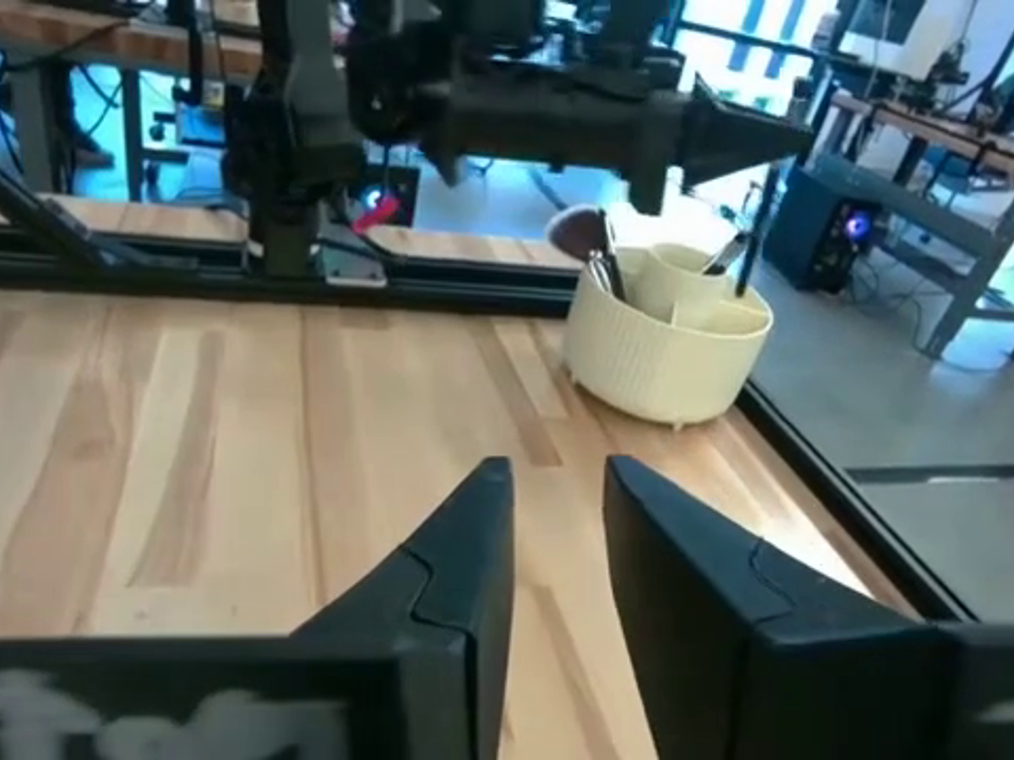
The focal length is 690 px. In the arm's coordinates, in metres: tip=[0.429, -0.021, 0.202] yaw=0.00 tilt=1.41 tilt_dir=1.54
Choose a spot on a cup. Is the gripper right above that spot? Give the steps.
Cup: at (666, 336)
Going straight down, the gripper lands: below the image
Gap right in the image ≈ 0.125 m
Gap up in the image ≈ 0.340 m
Image right, in the arm's axes = (cos(yaw), sin(yaw)) = (cos(0.00), sin(0.00)) = (1.000, 0.000)
Image up, in the arm's axes = (-sin(yaw), cos(yaw)) = (0.000, 1.000)
Move = gap right × image right + gap up × image up = 0.125 × (1.000, 0.000) + 0.340 × (0.000, 1.000) = (0.125, 0.340) m
New position = tip + move = (0.429, -0.021) + (0.125, 0.340) = (0.554, 0.319) m
Distance to move = √(0.125² + 0.340²) = 0.362 m
Lined up (within 0.02 m)? 0.362 ≥ 0.02, so no
